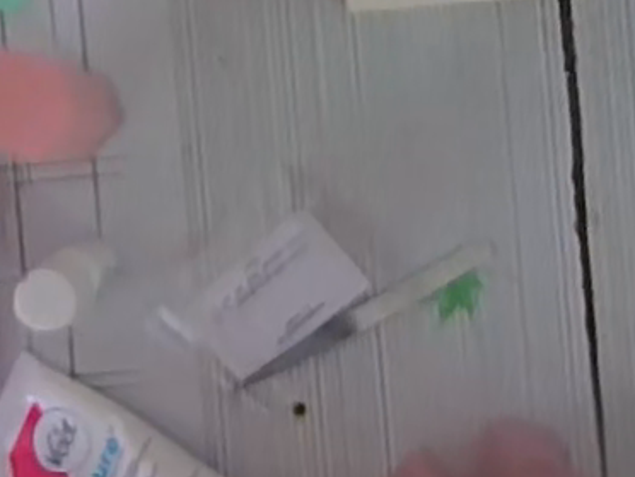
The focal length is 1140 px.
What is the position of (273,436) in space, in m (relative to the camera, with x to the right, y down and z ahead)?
(-0.015, 0.066, 0.386)

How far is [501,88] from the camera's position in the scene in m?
0.377

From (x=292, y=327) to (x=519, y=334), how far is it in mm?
75

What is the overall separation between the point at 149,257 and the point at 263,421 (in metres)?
0.067

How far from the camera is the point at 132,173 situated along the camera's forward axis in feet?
1.247

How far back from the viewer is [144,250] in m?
0.383

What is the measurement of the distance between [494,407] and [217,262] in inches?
4.07

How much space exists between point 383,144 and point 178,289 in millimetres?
84

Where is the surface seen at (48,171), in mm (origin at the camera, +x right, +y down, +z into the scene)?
(-91, -22, 382)

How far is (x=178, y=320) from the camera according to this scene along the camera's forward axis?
1.265 feet

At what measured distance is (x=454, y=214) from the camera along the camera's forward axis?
1.248 ft

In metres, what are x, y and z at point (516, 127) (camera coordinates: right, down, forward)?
(0.065, -0.037, 0.378)

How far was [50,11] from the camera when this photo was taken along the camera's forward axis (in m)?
0.377

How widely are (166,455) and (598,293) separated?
15.1cm

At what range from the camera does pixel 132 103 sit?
0.379 metres

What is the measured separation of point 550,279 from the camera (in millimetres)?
381

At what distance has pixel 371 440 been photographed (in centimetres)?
38.7

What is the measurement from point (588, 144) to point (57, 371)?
0.192 meters
